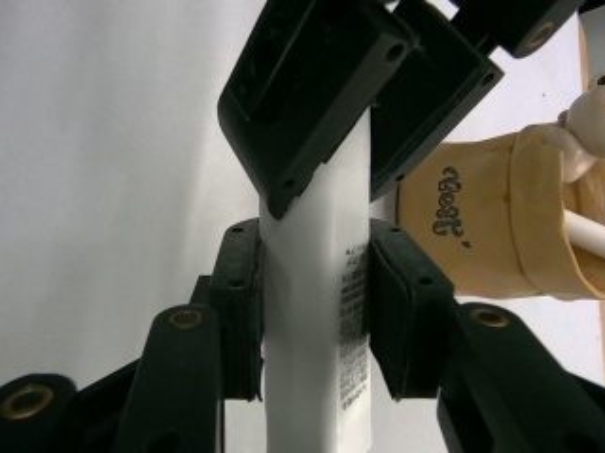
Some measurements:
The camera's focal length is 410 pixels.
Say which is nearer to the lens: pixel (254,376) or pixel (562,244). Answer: Pixel (254,376)
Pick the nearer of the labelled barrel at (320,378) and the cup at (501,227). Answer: The labelled barrel
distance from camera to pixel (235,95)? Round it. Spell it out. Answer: Eight centimetres
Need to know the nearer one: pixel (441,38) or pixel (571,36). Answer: Pixel (441,38)
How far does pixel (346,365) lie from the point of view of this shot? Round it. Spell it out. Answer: Eight centimetres
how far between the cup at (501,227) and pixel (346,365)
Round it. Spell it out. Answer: Twelve centimetres
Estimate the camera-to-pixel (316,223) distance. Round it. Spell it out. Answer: Seven centimetres
